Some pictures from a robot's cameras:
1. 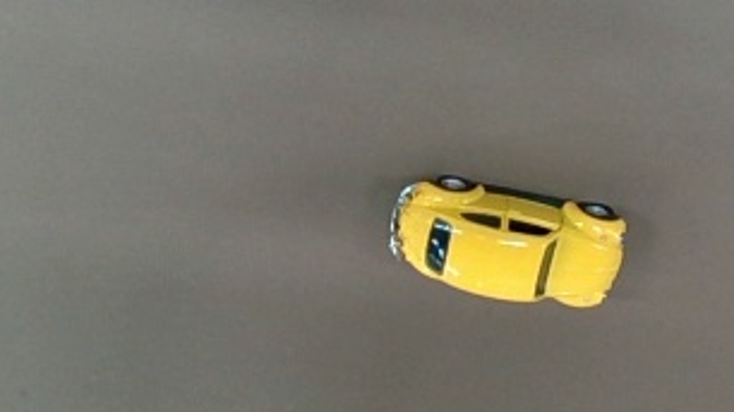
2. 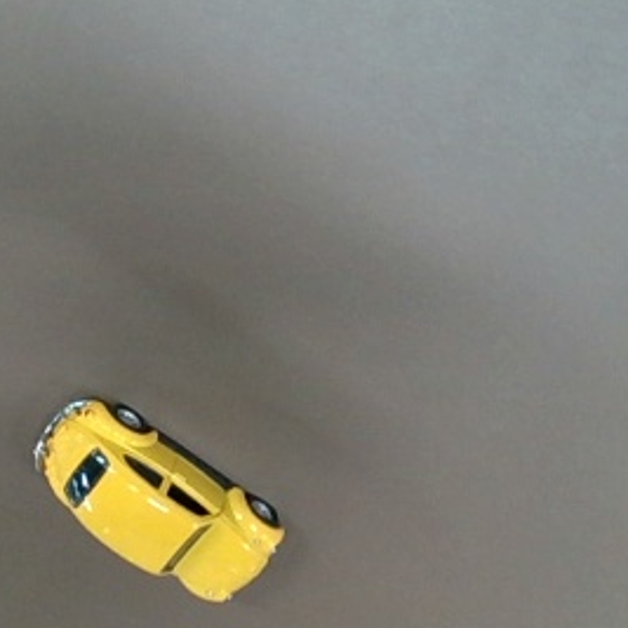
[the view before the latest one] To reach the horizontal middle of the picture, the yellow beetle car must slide left.
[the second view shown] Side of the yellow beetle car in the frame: left.
